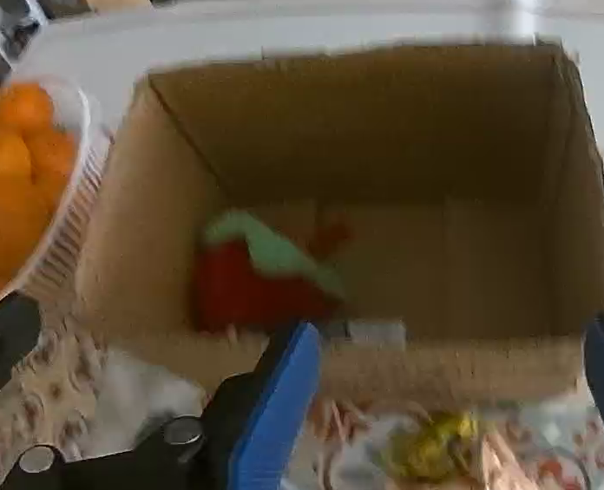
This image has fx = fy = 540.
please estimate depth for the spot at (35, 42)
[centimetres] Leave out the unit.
66.6

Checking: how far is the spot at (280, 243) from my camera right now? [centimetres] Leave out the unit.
30.4

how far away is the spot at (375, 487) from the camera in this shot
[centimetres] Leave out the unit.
30.1

